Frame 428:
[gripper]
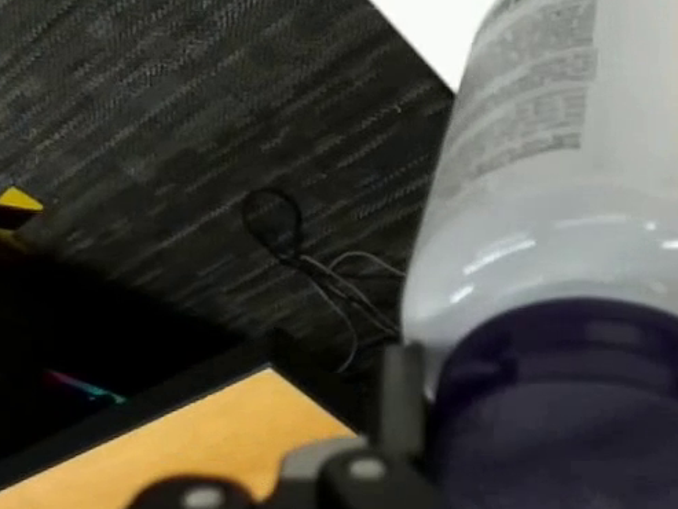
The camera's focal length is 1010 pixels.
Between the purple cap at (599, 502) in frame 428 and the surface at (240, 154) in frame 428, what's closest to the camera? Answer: the purple cap at (599, 502) in frame 428
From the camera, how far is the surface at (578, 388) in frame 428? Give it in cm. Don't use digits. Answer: thirteen centimetres
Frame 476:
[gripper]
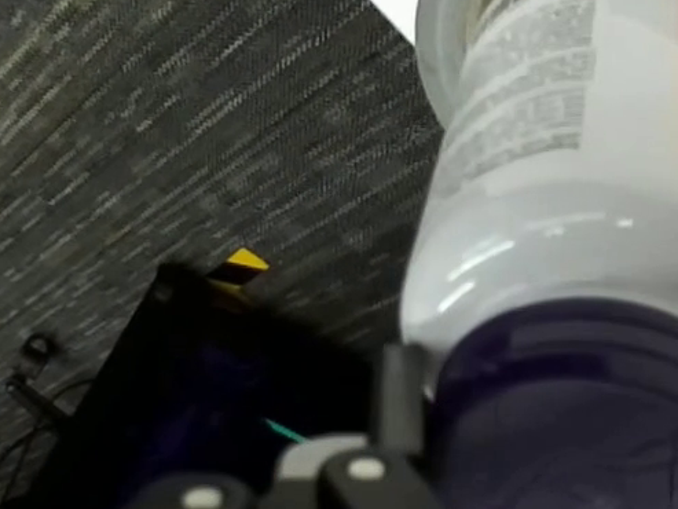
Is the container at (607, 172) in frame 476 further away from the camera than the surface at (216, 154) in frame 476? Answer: no
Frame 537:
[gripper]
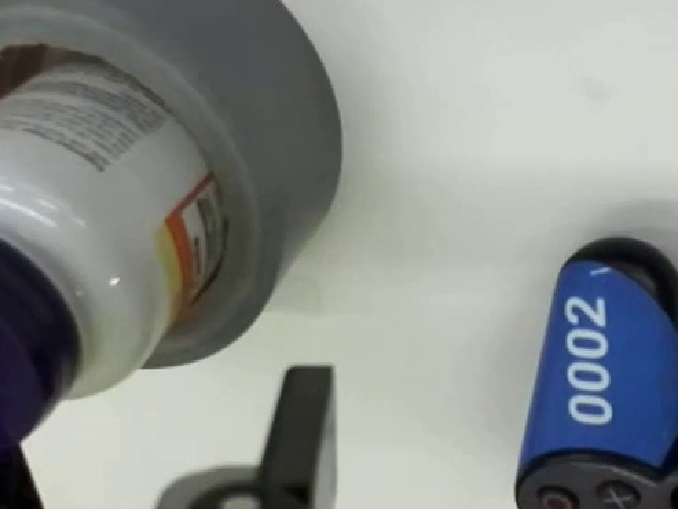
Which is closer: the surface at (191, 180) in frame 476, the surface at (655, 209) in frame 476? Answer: the surface at (655, 209) in frame 476
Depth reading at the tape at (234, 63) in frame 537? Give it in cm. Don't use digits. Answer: twenty-four centimetres
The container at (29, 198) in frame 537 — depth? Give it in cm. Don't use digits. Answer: twenty-one centimetres
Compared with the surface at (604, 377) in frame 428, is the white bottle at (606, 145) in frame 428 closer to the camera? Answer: no
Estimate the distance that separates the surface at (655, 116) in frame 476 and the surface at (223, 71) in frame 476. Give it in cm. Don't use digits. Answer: one hundred twenty-six centimetres
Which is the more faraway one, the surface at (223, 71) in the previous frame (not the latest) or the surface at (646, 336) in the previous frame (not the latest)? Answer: the surface at (223, 71) in the previous frame (not the latest)
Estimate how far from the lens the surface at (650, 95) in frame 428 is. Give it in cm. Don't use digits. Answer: fifteen centimetres
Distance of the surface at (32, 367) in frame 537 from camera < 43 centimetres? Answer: yes
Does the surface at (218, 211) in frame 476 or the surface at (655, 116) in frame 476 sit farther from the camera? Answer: the surface at (218, 211) in frame 476
